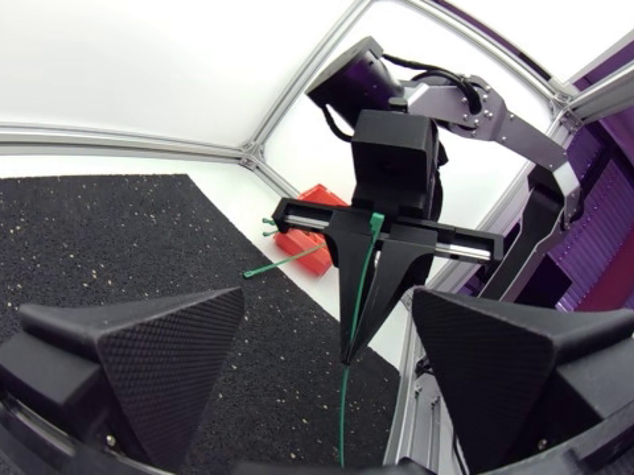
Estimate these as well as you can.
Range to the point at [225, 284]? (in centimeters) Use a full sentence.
Relative to the camera, the point at [225, 284] sits at a depth of 42.0 centimeters.
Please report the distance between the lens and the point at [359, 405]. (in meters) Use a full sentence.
The z-distance from the camera to the point at [359, 405] is 0.373 meters.
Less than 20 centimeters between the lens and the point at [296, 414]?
No
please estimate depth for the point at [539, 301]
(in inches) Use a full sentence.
The point at [539, 301] has a depth from the camera of 42.6 inches.
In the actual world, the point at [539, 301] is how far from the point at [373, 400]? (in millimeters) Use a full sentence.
The point at [373, 400] lies at a distance from the point at [539, 301] of about 1162 millimeters.
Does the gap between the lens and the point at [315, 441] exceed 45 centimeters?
No
